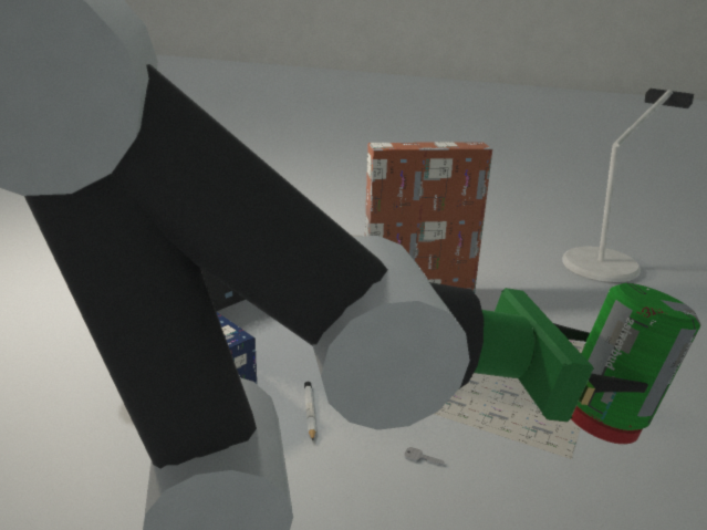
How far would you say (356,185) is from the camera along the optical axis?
178.3 centimetres

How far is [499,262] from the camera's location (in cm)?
132.6

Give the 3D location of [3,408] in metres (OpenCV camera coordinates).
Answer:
(-0.468, 0.193, 0.846)

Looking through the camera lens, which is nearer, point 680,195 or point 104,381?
point 104,381

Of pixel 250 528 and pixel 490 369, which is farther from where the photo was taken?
pixel 490 369

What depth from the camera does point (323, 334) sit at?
43.2 centimetres

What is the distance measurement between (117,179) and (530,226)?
1303mm

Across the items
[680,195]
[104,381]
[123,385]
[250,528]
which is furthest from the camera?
[680,195]

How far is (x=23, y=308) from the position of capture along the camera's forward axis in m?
1.09

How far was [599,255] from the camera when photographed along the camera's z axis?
4.264 feet

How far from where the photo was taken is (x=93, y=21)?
11.85 inches

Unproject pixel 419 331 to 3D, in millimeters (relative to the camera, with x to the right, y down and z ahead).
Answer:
(45, 45, 425)

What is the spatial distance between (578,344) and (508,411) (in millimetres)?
238

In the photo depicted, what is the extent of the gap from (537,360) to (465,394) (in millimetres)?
428

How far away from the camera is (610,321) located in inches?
20.35

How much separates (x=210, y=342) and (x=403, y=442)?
44.9cm

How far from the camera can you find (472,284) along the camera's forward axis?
1154 millimetres
